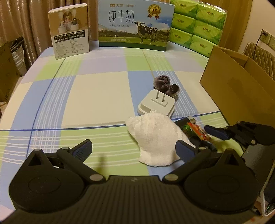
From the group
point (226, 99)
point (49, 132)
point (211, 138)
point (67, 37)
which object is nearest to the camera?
point (49, 132)

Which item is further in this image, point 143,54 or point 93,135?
point 143,54

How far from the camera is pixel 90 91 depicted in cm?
28.1

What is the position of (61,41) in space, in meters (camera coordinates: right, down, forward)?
(-0.246, -0.226, 0.335)

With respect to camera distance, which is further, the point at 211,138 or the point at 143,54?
the point at 143,54

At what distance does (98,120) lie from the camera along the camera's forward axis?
23.2cm

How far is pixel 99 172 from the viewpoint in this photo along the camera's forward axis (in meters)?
0.17

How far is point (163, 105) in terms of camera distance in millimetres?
229

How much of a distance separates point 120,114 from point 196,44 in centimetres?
50.9

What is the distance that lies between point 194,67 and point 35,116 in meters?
0.50

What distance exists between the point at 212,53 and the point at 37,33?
1.49 meters

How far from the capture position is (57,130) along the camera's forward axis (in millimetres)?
206

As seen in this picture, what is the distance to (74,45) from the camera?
0.37 metres

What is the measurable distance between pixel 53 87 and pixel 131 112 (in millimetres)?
213

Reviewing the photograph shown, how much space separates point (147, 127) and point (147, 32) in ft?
1.28

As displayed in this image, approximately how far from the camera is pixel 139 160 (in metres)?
0.18

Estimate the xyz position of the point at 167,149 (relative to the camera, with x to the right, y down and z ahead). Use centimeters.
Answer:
(4.8, 5.7, 17.2)

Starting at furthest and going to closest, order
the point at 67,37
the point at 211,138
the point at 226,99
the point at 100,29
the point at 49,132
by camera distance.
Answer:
the point at 100,29 → the point at 67,37 → the point at 226,99 → the point at 211,138 → the point at 49,132

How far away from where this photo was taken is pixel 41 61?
36.8 cm

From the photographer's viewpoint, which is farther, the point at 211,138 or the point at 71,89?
the point at 71,89

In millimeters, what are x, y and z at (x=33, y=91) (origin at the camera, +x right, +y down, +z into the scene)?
(-272, -49, 265)

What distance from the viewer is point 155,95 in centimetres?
24.2

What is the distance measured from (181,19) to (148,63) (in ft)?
1.06
